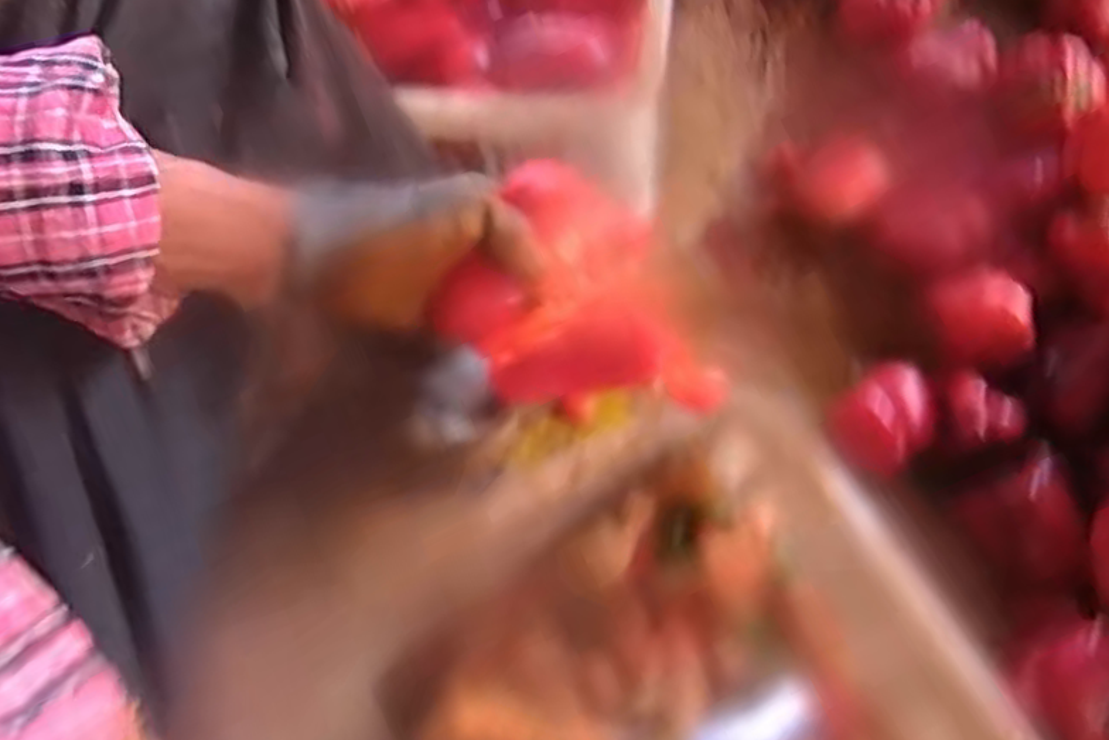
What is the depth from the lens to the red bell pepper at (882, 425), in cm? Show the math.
Edges: (844, 452), (925, 377)
Real span parallel to the image plane ≈ 8.7 cm
Span in pixels = √((925 - 844)² + (452 - 377)²) = 110 px
Focal length ≈ 850 px
Distance = focal length · real span / span in pixels = 850 · 8.7 / 110 = 67.2 cm
